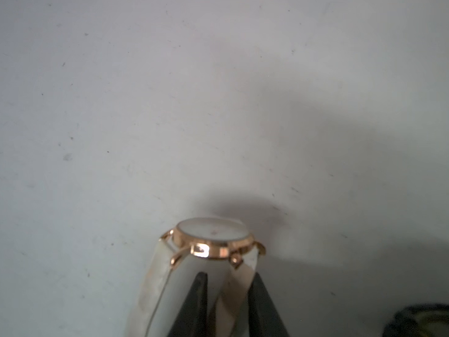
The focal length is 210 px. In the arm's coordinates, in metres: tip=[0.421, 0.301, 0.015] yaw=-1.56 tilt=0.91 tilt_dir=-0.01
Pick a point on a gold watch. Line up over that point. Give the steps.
Gold watch: pixel (212, 239)
Where the gripper would land: (229, 283)
Gap right in the image ≈ -0.008 m
Gap up in the image ≈ 0.016 m
Image right, in the arm's axes = (cos(yaw), sin(yaw)) = (cos(-1.56), sin(-1.56)) = (0.011, -1.000)
Image up, in the arm's axes = (-sin(yaw), cos(yaw)) = (1.000, 0.011)
Move = gap right * image right + gap up * image up = -0.008 * (0.011, -1.000) + 0.016 * (1.000, 0.011) = (0.016, 0.008) m
Goal = tip + move = (0.421, 0.301) + (0.016, 0.008) = (0.437, 0.309) m
Length of the move = sqrt(0.016^2 + 0.008^2) = 0.018 m
Lined up before moving (within 0.02 m)? 0.018 < 0.02, so yes
